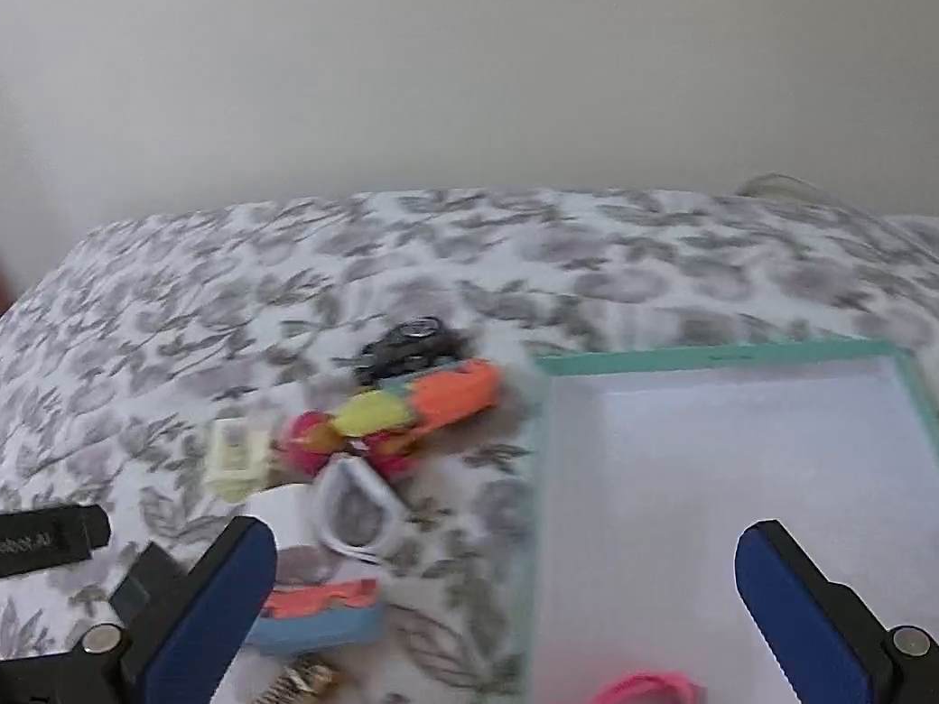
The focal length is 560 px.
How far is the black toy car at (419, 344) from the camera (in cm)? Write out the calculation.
Actual span ≈ 7.3 cm
Edge pixels: (354, 364), (456, 333)
Span in the image = sqrt((456 - 354)^2 + (364 - 333)^2) = 107 px
Distance from the camera = focal length * actual span / span in the image = 560 * 7.3 / 107 = 38.2 cm
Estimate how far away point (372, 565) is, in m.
0.274
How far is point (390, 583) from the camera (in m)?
0.266
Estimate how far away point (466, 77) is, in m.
0.506
